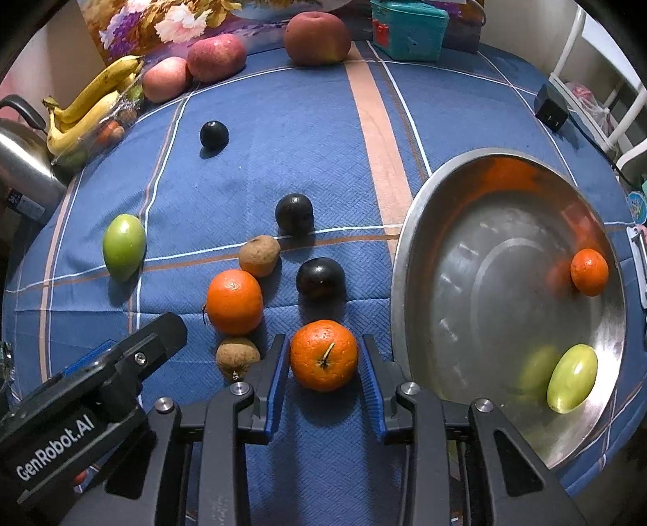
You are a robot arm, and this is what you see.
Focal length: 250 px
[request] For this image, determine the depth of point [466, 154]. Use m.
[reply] Maybe 0.134 m.
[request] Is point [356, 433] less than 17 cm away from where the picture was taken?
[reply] yep
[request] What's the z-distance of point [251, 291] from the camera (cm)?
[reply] Around 12.5 cm.
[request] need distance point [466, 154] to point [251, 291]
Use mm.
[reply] Just about 156 mm.
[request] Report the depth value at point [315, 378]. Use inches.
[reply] Point [315, 378] sits about 4.3 in away.
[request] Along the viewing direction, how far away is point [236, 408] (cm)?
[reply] The camera is 6.6 cm from point [236, 408].
